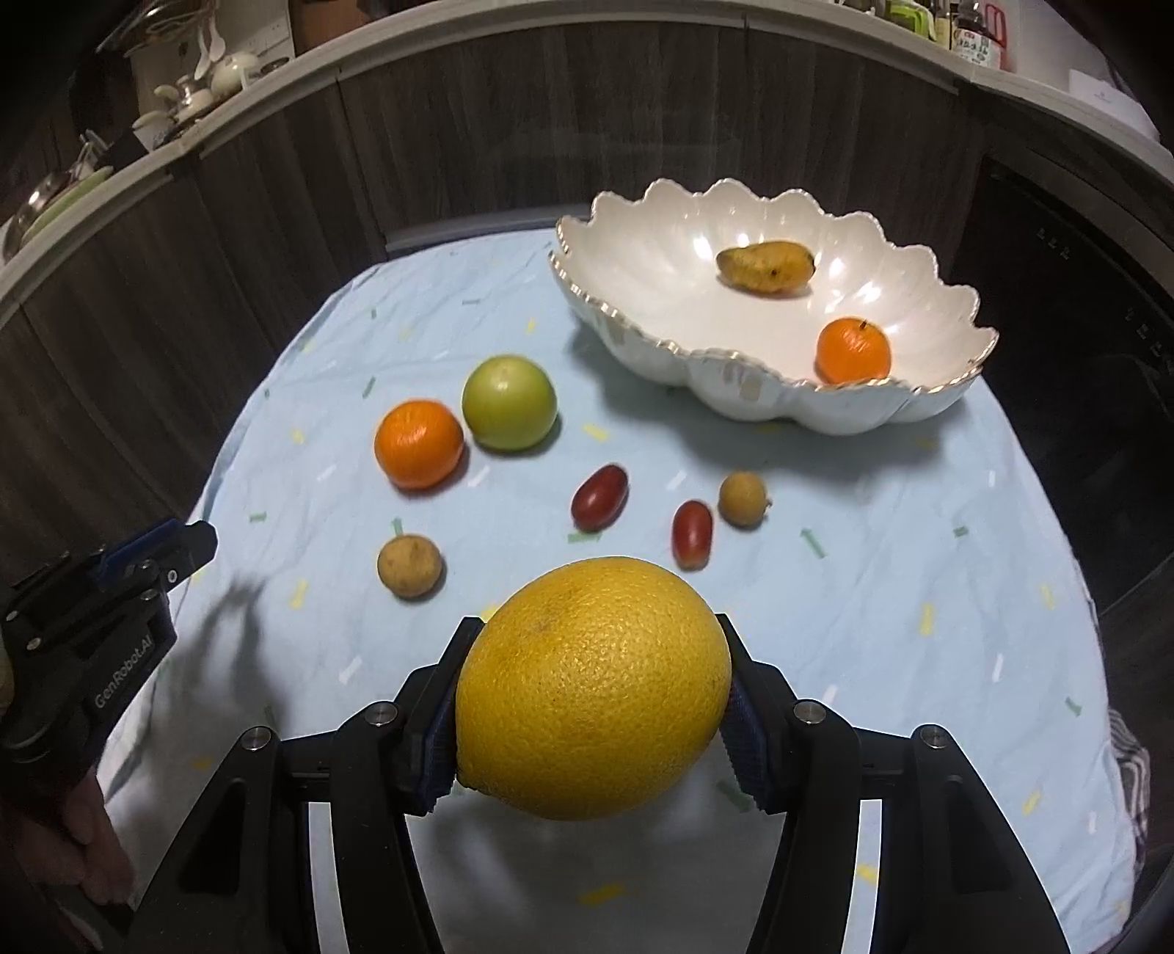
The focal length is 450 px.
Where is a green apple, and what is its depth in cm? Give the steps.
Position in the image: (507, 402)
Opposite edges: (461, 403), (556, 403)
Apparent span = 556 - 461 = 95 px
Actual span ≈ 4.6 cm
Depth = focal length · actual span / apparent span = 450 · 4.6 / 95 = 21.8 cm
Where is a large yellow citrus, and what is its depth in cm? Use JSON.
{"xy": [593, 690], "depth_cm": 7.1}
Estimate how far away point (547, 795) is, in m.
0.07
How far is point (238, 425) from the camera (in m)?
0.25
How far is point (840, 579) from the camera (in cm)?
17.3
